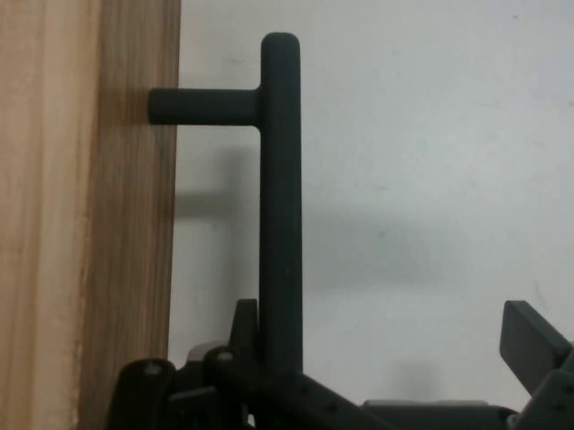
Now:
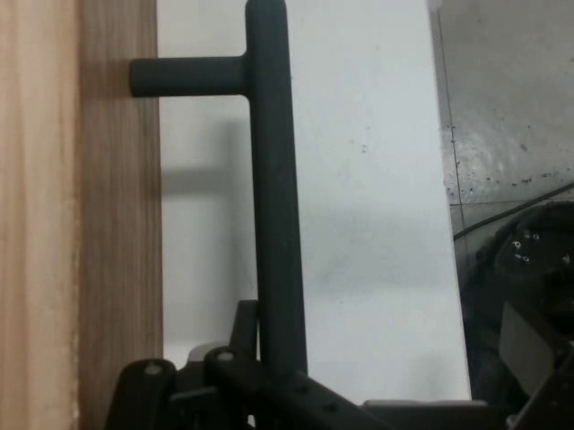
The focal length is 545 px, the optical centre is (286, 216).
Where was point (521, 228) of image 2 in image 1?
out of view
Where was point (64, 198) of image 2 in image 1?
moved
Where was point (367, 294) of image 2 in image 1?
out of view
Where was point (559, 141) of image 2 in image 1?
out of view
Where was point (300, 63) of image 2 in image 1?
out of view
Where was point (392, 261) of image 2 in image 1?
out of view
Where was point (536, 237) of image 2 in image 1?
out of view
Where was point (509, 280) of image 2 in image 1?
out of view
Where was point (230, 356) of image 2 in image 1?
on the gripper
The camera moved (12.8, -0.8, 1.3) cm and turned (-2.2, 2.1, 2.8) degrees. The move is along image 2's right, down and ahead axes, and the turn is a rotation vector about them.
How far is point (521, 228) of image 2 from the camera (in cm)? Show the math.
In image 1: out of view, so can't triangulate
Depth ≈ 67.0 cm
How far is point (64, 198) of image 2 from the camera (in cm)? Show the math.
In image 1: it moved, so can't triangulate
Depth ≈ 10.7 cm
